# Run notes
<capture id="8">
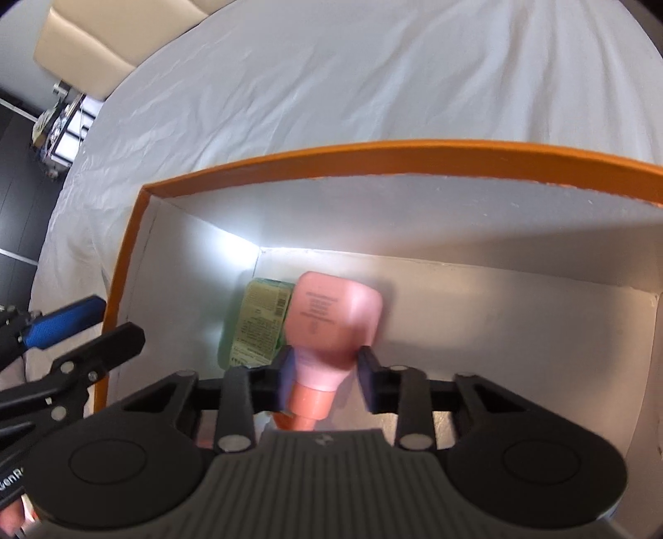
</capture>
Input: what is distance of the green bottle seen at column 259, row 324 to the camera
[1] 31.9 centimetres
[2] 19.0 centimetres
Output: 2
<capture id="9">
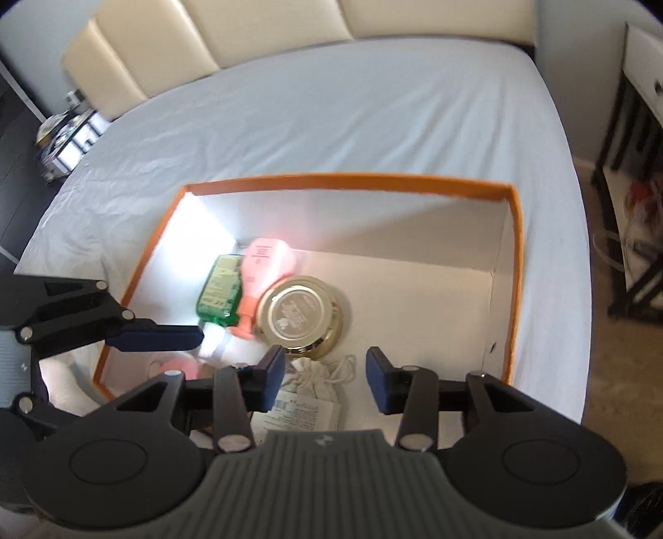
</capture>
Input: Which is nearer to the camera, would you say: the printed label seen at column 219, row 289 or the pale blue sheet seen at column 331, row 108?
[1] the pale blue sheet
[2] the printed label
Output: 2
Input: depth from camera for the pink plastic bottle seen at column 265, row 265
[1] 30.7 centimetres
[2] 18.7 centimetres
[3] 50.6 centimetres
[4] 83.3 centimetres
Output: 1
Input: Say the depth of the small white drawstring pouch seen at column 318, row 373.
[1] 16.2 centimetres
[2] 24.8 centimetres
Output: 2
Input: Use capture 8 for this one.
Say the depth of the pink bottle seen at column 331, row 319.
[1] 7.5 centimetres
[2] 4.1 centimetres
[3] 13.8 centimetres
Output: 3
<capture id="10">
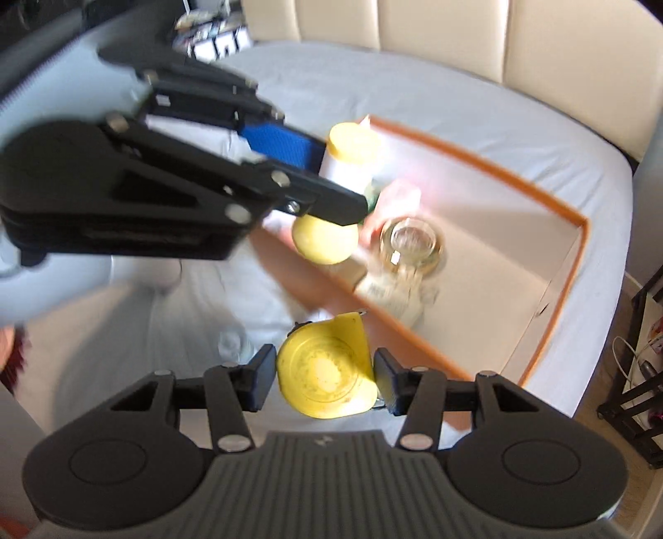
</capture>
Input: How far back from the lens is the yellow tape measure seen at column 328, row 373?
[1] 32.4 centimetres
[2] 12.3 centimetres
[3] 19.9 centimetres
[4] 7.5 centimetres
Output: 2
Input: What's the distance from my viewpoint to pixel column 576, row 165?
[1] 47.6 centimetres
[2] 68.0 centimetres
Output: 1
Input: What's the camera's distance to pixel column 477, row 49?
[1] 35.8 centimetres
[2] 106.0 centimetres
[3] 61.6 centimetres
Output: 3
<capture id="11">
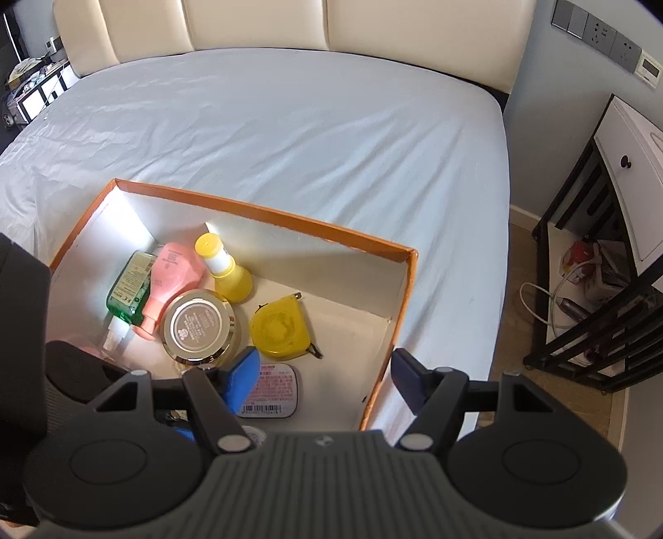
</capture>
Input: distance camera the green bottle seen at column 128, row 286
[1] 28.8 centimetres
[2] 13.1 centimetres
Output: 1
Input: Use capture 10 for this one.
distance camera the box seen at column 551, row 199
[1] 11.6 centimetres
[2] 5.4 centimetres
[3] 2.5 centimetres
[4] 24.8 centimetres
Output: 4
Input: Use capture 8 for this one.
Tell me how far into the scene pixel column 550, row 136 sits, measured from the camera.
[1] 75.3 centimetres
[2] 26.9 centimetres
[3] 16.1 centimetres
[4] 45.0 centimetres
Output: 3
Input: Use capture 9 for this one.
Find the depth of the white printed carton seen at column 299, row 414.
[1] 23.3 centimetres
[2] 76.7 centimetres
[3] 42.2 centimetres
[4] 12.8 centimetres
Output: 1
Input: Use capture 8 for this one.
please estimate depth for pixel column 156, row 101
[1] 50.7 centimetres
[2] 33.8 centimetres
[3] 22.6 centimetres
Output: 1
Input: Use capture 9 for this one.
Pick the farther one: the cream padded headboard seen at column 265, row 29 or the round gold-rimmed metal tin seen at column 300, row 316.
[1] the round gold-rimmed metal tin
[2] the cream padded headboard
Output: 2
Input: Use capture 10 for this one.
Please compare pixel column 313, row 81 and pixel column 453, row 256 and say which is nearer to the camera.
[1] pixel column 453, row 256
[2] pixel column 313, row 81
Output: 1
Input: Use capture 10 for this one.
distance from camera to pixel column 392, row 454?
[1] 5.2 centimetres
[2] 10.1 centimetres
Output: 1
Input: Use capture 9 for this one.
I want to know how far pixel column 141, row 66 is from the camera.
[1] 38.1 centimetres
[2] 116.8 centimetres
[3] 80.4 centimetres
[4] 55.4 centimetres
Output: 3
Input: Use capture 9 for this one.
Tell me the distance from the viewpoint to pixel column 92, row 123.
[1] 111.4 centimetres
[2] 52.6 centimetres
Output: 1
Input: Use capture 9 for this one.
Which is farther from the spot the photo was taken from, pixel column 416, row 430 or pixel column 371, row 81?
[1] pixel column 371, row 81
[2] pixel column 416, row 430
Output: 1
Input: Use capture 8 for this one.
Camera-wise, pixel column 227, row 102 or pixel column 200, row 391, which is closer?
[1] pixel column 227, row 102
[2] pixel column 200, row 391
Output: 2
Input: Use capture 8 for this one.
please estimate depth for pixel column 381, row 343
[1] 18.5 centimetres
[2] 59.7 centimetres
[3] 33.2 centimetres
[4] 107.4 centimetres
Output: 1
